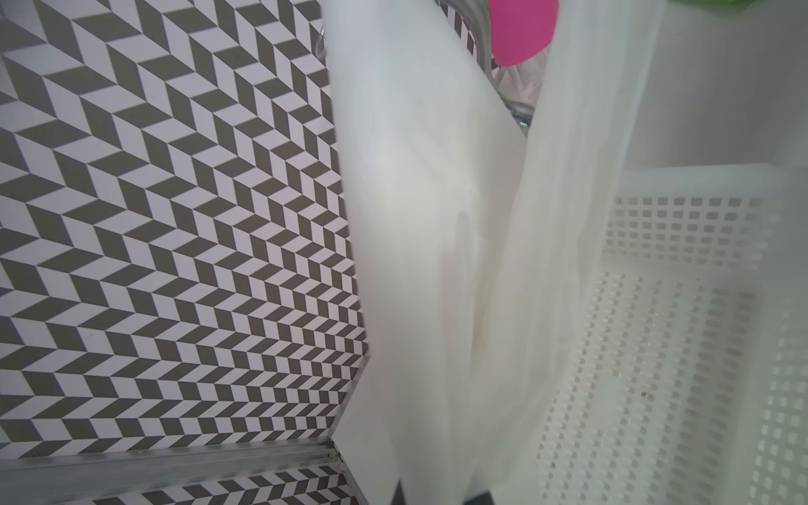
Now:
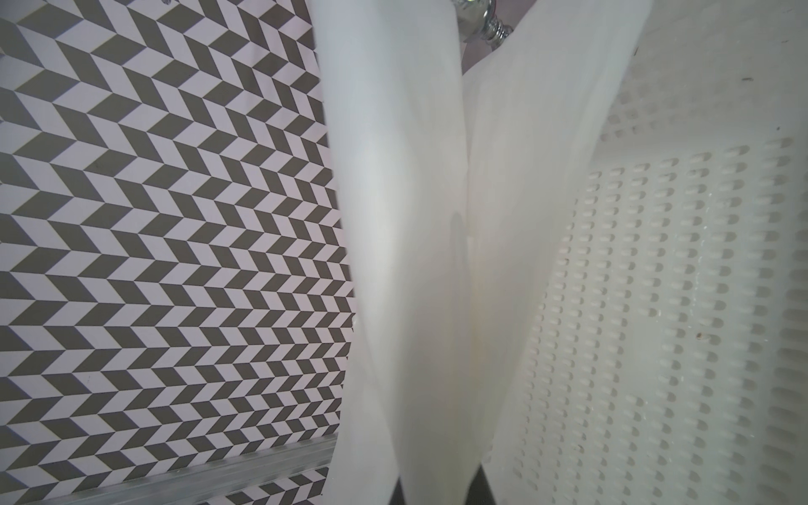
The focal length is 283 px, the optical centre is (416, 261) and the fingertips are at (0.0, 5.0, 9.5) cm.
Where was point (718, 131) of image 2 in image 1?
[665, 268]
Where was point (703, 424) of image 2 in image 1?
[638, 454]
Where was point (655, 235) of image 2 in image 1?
[622, 322]
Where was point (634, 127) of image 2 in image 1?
[616, 248]
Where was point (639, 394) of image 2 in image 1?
[599, 428]
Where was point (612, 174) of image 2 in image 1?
[600, 273]
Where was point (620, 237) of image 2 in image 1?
[600, 317]
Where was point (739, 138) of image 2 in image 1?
[676, 277]
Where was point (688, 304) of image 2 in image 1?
[638, 372]
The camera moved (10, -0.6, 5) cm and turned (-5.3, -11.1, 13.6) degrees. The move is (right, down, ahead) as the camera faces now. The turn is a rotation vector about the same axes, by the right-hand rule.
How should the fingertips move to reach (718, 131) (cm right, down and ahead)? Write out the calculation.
Same point in image 1: (665, 268)
Lens distortion: small
Corrected for the turn = (665, 268) rotated by (5.3, 11.1, -13.6) degrees = (778, 160)
Parallax in x = 778 - 718 = 60 px
Pixels from centre = 778 - 416 = 362 px
Depth = (focal length × move right - pixels from centre × move ahead) / parallax = (283 × 10 - 362 × 5) / 60 = (2830 - 1810) / 60 = 1020 / 60 = 17.0 cm
Right of the camera ≈ 18.2 cm
Down from the camera ≈ -7.4 cm
Offset = (right, down, depth) - fingertips = (18.2, -7.4, 17.0) - (0.0, 5.0, 9.5) = (18.2, -12.4, 7.5) cm
Is that point where the fingertips would close? no
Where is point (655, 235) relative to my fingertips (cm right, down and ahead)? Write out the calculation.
Same point in image 1: (622, 322)
Lens distortion: small
Corrected for the turn = (622, 322) rotated by (5.3, 11.1, -13.6) degrees = (726, 238)
Parallax in x = 726 - 655 = 71 px
Pixels from centre = 726 - 416 = 310 px
Depth = (focal length × move right - pixels from centre × move ahead) / parallax = (283 × 10 - 310 × 5) / 71 = (2830 - 1550) / 71 = 1280 / 71 = 18.0 cm
Right of the camera = (x - centre x) × depth / focal length = (655 - 416) × 18.0 / 283 = 15.2 cm
Down from the camera = (y - centre y) × depth / focal length = (235 - 261) × 18.0 / 283 = -1.7 cm
Offset = (right, down, depth) - fingertips = (15.2, -1.7, 18.0) - (0.0, 5.0, 9.5) = (15.2, -6.7, 8.5) cm
Is that point where the fingertips would close? no
